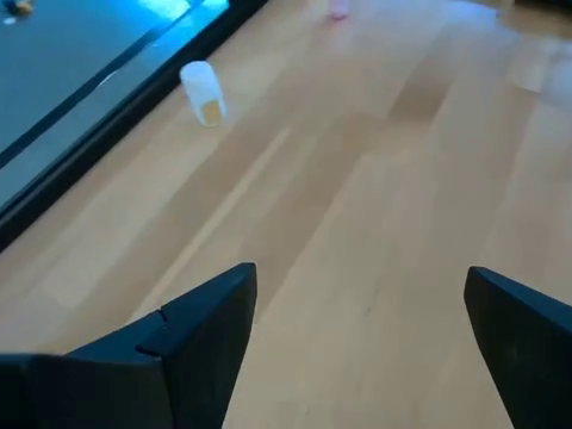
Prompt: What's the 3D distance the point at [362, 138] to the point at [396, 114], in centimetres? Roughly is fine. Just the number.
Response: 5

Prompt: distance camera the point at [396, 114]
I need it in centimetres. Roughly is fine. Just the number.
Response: 42

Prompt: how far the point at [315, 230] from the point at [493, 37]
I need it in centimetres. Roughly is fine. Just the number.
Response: 36

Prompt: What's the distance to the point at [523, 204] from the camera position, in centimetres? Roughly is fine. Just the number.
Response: 34

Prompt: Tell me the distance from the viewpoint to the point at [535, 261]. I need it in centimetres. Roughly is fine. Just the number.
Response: 31

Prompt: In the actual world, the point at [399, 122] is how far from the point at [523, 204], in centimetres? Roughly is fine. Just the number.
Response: 15

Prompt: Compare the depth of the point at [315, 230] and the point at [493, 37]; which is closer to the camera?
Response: point at [315, 230]

